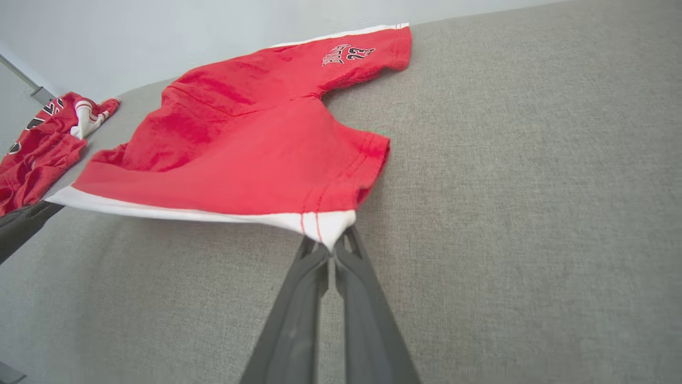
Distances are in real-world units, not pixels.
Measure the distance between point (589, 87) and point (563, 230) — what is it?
130 mm

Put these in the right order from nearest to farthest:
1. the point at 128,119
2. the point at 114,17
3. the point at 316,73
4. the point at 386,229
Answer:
the point at 386,229 → the point at 316,73 → the point at 128,119 → the point at 114,17

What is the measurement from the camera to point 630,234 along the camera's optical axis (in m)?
0.135

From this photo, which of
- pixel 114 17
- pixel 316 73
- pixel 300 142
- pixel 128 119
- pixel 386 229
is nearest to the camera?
pixel 386 229

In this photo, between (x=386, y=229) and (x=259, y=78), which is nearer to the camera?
(x=386, y=229)

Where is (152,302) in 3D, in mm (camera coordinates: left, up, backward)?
(148, -89, -203)

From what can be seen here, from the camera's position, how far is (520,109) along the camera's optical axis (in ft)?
0.642

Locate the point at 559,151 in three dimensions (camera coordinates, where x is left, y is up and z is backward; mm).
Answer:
(-147, 26, -169)

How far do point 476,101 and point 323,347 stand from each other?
0.214m

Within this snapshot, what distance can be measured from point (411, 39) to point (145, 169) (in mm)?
298

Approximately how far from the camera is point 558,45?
23.0cm

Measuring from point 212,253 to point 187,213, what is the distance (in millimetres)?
64

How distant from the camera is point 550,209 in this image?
152 mm

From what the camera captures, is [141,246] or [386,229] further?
[141,246]

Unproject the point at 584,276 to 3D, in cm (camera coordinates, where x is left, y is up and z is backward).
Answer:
(-13.1, -4.6, -13.3)

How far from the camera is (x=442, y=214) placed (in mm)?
168

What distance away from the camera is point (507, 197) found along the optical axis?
0.163m

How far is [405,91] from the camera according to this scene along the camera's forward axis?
0.243 m

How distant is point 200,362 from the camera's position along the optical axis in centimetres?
17.4

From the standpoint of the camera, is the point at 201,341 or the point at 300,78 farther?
the point at 300,78

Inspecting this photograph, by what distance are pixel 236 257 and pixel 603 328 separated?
0.729 ft

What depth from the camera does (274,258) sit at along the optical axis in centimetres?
18.7
